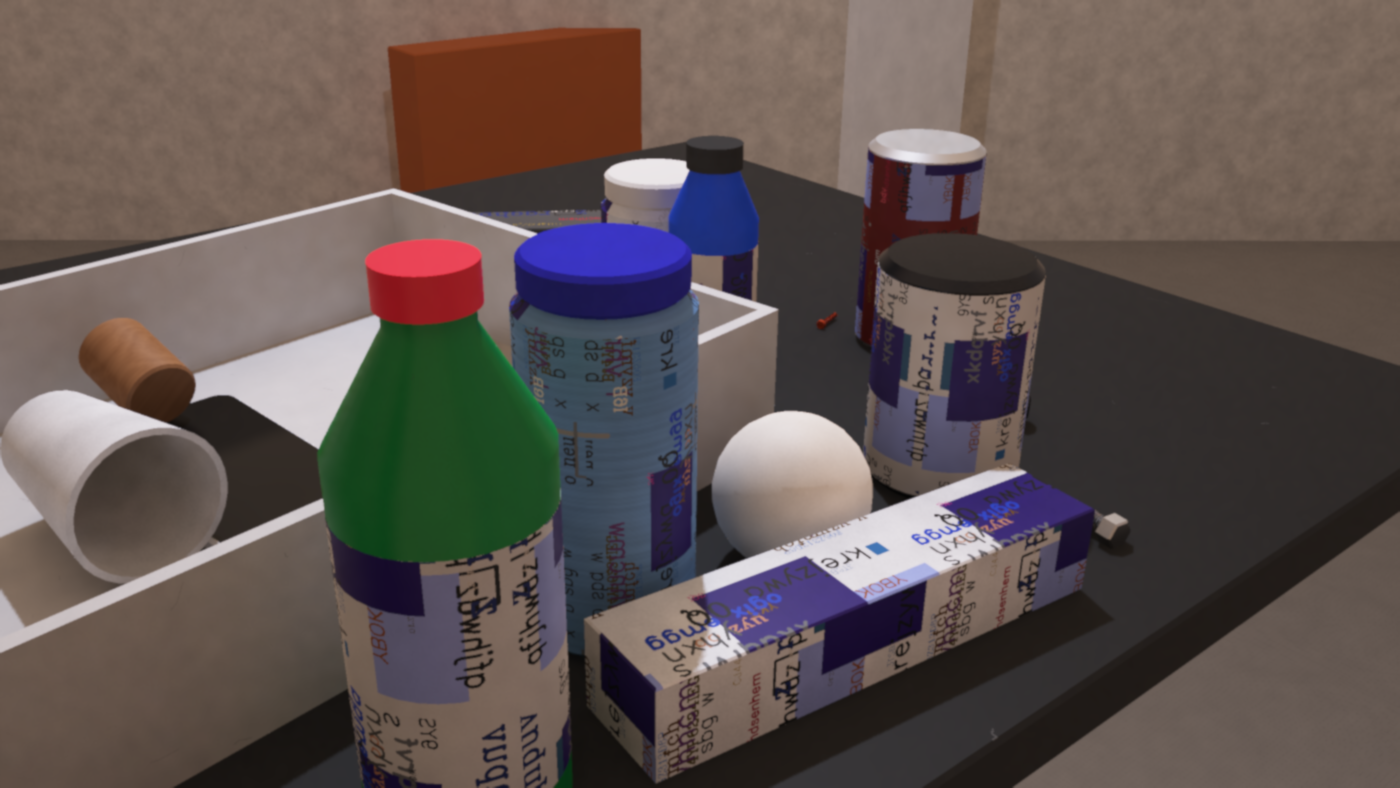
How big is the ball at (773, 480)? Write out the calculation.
Physical size: about 6.3 cm
Endpoints: (713, 503), (859, 449)
Size in pixels = sqrt((859 - 713)^2 + (503 - 449)^2) = 156 px
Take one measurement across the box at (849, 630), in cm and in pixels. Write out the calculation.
Physical size: about 5.9 cm
Endpoints: (814, 535), (869, 685)
Size in pixels = sqrt((869 - 814)^2 + (685 - 535)^2) = 160 px
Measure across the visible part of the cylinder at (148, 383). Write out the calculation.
Physical size: about 5.8 cm
Endpoints: (94, 328), (179, 414)
Size in pixels = sqrt((179 - 94)^2 + (414 - 328)^2) = 121 px
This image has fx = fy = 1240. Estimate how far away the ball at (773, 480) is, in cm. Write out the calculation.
Distance from the camera = focal length * physical size / size in pixels = 1240 * 6.3 / 156 = 50.1 cm
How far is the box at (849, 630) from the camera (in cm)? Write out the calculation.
Distance from the camera = focal length * physical size / size in pixels = 1240 * 5.9 / 160 = 45.7 cm
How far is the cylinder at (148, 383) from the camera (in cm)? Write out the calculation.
Distance from the camera = focal length * physical size / size in pixels = 1240 * 5.8 / 121 = 59.4 cm
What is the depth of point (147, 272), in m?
0.652
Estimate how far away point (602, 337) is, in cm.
40.3
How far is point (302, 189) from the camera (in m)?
3.796
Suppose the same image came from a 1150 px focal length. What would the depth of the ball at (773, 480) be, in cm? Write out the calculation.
Distance from the camera = focal length * physical size / size in pixels = 1150 * 6.3 / 156 = 46.4 cm
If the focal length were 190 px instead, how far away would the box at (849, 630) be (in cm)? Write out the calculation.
Distance from the camera = focal length * physical size / size in pixels = 190 * 5.9 / 160 = 7.0 cm
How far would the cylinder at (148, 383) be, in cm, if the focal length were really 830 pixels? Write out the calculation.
Distance from the camera = focal length * physical size / size in pixels = 830 * 5.8 / 121 = 39.8 cm
